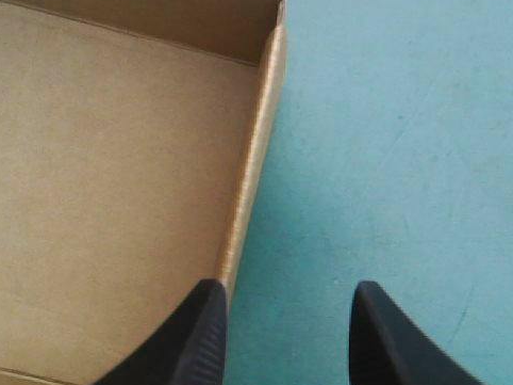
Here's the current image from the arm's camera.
gripper-frame offset to the brown box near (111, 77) ... left 8.8 cm, up 2.7 cm, forward 16.5 cm
